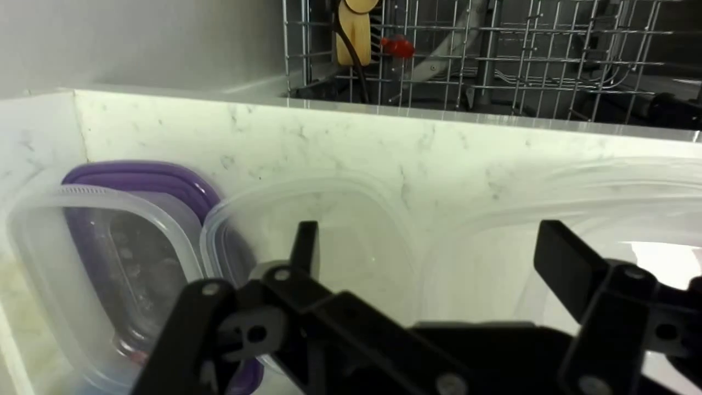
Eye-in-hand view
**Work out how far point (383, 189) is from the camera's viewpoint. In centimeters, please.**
around 31.0 cm

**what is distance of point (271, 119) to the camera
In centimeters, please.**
around 30.6 cm

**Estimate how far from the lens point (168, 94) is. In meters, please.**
around 0.329 m

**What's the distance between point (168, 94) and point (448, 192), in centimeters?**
around 23.9 cm

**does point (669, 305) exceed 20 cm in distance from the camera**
no

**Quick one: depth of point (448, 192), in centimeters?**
around 29.9 cm

